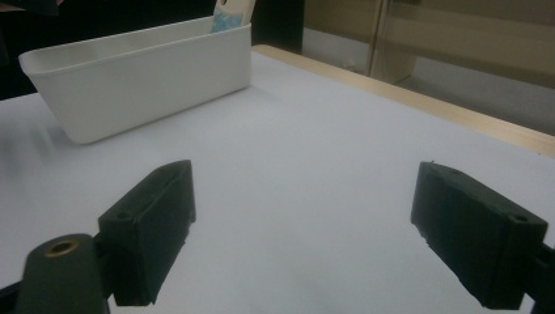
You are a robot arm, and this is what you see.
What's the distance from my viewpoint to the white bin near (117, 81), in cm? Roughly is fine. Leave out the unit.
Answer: 33
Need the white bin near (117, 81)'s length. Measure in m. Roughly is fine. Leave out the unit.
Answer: 0.25
